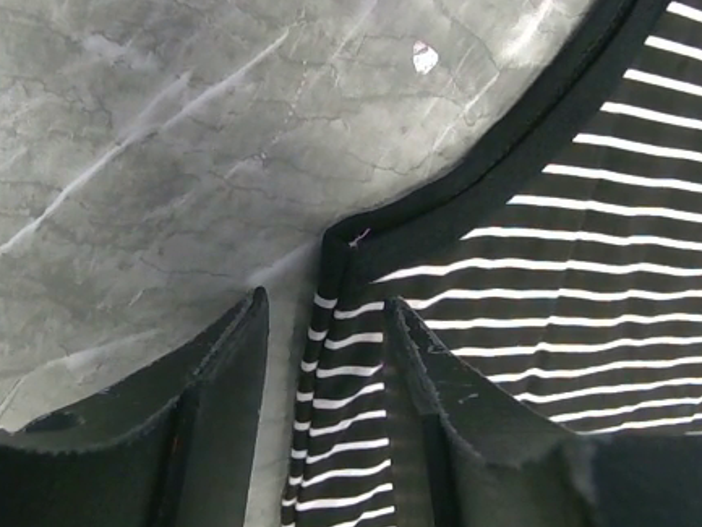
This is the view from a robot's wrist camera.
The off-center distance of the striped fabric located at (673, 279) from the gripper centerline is 11.7 centimetres to the right.
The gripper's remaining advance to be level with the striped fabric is 4.6 centimetres.
